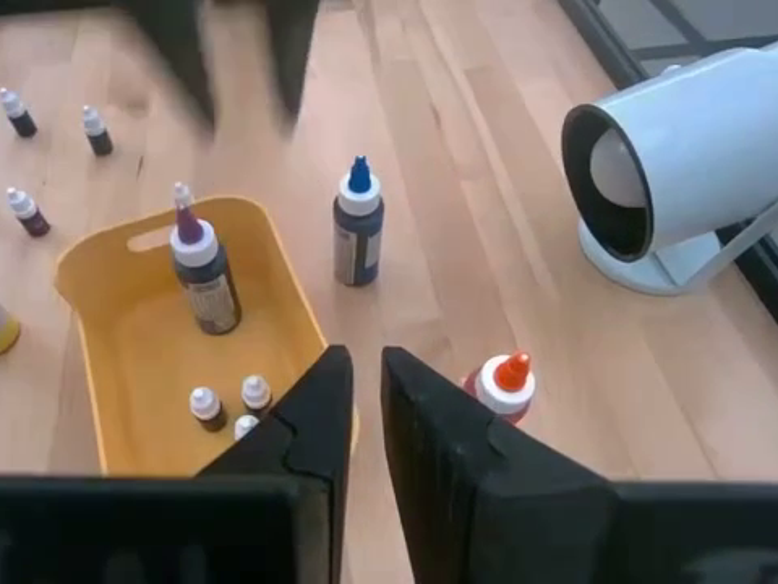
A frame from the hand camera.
[request] If the robot grabbed at the view's centre and missed the purple-topped bottle located at column 196, row 268, on which side of the purple-topped bottle located at column 196, row 268 did that attempt land, left or right?
[reply] right
[request] Would shifting the red-capped bottle located at column 500, row 386 a little to the left in the picture bring it closer to the purple-topped bottle located at column 196, row 268 there?
[reply] yes
[request] Which side of the blue-topped bottle located at column 357, row 224 would I tap, left or right as seen in the image, to move it farther from the red-capped bottle located at column 500, row 386?
[reply] right
